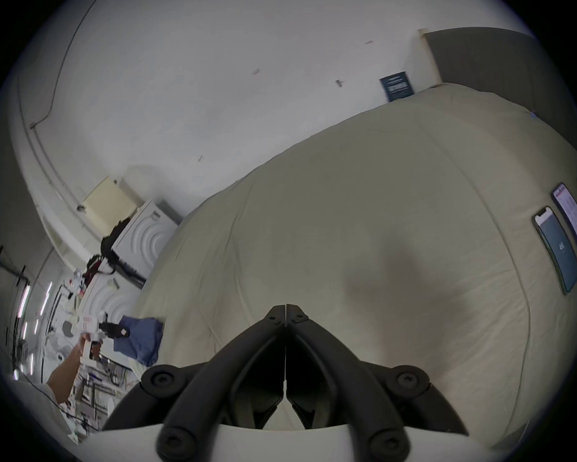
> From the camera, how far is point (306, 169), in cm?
About 57.7 cm from the camera.
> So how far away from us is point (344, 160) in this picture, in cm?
Roughly 47.7 cm.
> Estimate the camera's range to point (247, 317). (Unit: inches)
Roughly 12.0 in.
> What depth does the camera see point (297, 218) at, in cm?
About 41.7 cm from the camera.
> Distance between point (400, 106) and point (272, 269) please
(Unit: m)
It comes to 0.796 m.
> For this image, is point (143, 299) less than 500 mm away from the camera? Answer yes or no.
no
